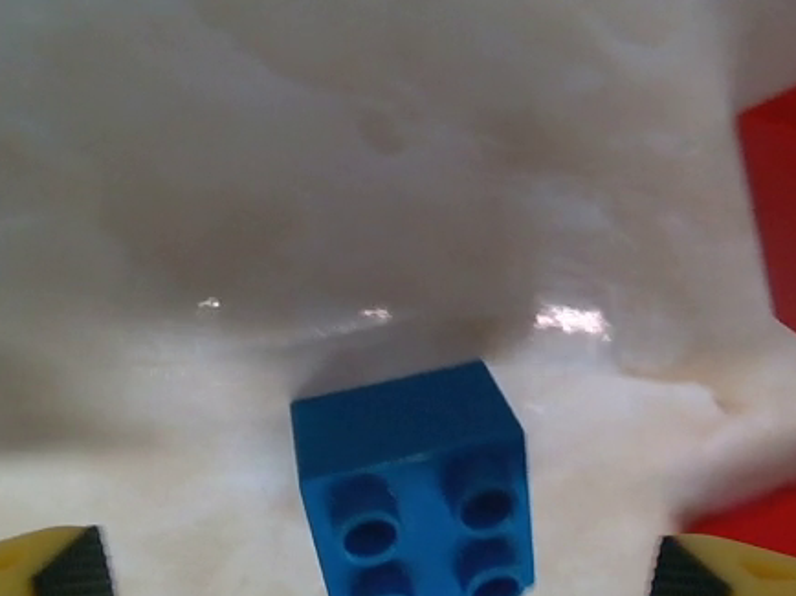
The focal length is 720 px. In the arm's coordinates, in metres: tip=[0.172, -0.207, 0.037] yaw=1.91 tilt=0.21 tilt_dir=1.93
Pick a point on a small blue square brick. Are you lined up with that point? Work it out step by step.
Small blue square brick: at (411, 499)
Where the gripper would land: (376, 549)
Gap right in the picture ≈ 0.005 m
Gap up in the picture ≈ 0.005 m
Picture right, in the arm's axes = (cos(yaw), sin(yaw)) = (cos(1.91), sin(1.91)) = (-0.333, 0.943)
Picture up, in the arm's axes = (-sin(yaw), cos(yaw)) = (-0.943, -0.333)
Move = gap right * picture right + gap up * picture up = 0.005 * (-0.333, 0.943) + 0.005 * (-0.943, -0.333) = (-0.006, 0.003) m
New position = tip + move = (0.172, -0.207) + (-0.006, 0.003) = (0.166, -0.204) m
Length of the move = sqrt((-0.006)^2 + 0.003^2) = 0.007 m
Lined up (within 0.02 m)? 0.007 < 0.02, so yes
